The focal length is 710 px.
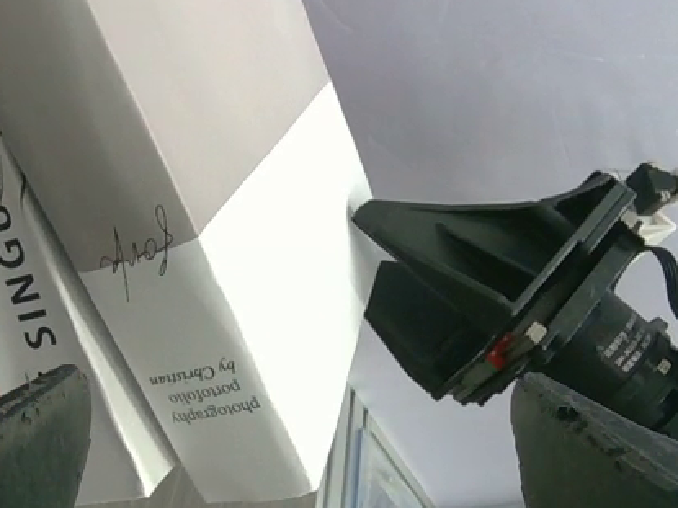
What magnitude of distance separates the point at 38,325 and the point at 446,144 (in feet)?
1.058

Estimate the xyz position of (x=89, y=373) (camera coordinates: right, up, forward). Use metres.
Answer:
(-0.071, -0.034, 0.196)

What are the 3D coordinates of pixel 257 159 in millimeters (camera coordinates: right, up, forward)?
(-26, 30, 224)

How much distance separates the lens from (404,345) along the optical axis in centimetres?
33.5

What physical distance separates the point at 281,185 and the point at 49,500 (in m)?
0.139

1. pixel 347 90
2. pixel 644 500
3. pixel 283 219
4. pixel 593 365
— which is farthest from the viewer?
pixel 347 90

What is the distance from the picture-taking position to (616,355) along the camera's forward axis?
293 millimetres

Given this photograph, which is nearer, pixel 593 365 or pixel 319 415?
pixel 319 415

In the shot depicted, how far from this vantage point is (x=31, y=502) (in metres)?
0.111

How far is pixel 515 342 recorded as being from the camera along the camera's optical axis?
29.2 centimetres

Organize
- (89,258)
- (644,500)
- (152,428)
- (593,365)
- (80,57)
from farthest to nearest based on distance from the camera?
(593,365)
(152,428)
(89,258)
(80,57)
(644,500)

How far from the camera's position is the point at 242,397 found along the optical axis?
0.193 metres

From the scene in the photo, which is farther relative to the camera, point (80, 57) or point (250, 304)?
point (250, 304)

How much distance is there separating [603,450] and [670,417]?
21.9cm

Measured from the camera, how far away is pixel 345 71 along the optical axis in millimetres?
434

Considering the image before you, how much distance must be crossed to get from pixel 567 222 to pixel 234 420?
182mm

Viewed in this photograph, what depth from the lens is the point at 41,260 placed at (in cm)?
19.2

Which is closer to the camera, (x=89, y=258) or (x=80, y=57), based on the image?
(x=80, y=57)

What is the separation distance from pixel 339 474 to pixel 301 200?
1.236 ft

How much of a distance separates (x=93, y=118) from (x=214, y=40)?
61 mm

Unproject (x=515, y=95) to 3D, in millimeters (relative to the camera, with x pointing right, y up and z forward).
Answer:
(107, 96, 440)

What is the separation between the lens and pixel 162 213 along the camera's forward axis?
17.7cm

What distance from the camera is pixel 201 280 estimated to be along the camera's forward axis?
182 millimetres
